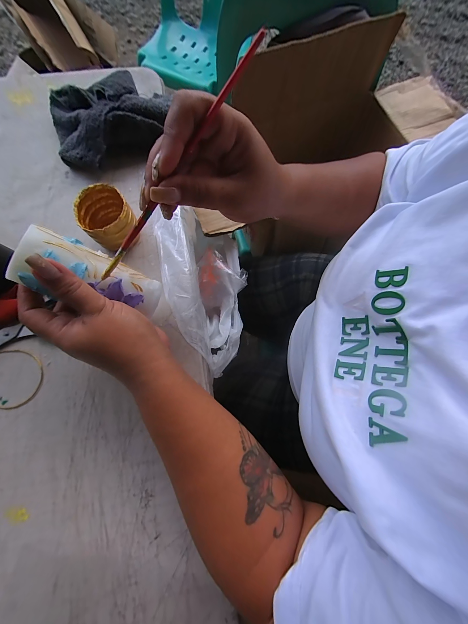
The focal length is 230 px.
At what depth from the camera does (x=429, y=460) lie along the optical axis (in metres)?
0.13

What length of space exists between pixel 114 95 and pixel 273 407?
0.50 meters

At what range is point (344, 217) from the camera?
266 millimetres

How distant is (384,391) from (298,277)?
286 mm

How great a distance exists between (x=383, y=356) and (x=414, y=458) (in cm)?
6.9

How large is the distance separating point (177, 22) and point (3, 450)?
4.851 feet

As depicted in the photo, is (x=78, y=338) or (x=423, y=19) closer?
(x=78, y=338)

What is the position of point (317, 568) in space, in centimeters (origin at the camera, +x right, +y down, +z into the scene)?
(5.6, 17.3, 15.4)

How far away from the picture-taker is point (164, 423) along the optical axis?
0.587ft

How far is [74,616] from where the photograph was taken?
0.654 ft

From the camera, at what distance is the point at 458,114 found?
508 millimetres

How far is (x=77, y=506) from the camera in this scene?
22.1 centimetres

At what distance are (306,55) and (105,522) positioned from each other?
74.2cm

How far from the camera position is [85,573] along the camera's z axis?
20.7cm

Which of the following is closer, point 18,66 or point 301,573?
point 301,573

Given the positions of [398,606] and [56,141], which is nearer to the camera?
[398,606]

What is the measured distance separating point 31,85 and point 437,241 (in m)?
0.58

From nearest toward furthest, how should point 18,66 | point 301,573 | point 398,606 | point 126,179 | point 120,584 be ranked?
point 398,606 → point 301,573 → point 120,584 → point 126,179 → point 18,66

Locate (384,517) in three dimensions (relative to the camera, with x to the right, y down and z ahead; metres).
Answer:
(0.086, 0.117, 0.130)

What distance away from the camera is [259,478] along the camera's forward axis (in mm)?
190

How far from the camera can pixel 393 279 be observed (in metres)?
0.18

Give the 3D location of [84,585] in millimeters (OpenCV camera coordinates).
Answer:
(-135, 246, 205)

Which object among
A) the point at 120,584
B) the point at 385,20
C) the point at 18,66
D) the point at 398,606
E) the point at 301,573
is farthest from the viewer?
the point at 18,66
